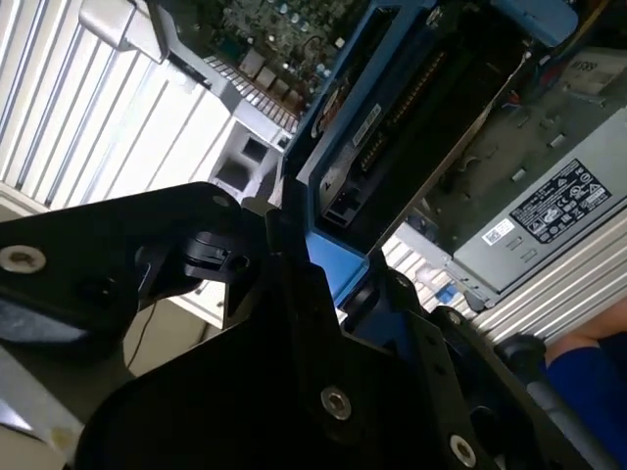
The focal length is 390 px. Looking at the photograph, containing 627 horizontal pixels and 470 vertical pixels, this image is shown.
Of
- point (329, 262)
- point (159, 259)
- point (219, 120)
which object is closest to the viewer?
point (159, 259)

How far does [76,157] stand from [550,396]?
2.434ft

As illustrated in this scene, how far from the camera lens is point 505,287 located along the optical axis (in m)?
0.36

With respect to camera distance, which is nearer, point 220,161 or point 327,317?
point 327,317

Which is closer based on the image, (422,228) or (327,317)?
(327,317)

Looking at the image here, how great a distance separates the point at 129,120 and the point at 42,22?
0.425 ft

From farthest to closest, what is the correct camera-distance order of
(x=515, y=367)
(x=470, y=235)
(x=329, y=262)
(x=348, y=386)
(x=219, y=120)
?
(x=515, y=367) > (x=219, y=120) > (x=470, y=235) > (x=329, y=262) > (x=348, y=386)

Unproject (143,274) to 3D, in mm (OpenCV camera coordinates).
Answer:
(-39, 9, 88)

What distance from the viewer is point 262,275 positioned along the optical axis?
0.315ft

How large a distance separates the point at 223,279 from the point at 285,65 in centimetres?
34.6

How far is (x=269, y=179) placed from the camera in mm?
480

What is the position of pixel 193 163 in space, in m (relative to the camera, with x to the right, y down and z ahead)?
(-0.152, -0.091, 0.494)

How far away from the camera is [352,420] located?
6.2 cm

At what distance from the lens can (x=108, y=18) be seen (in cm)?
26.3

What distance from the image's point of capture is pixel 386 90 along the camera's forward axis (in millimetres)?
124

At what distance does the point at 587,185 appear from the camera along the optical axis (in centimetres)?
30.7

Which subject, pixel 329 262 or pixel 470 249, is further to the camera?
pixel 470 249

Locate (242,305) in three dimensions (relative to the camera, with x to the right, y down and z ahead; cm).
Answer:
(-1.8, 1.8, 9.9)

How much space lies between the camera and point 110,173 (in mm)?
509

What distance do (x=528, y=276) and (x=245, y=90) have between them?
298 millimetres

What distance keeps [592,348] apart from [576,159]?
1.964 feet

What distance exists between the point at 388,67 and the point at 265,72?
29.0 centimetres

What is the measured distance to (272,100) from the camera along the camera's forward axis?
1.292 ft
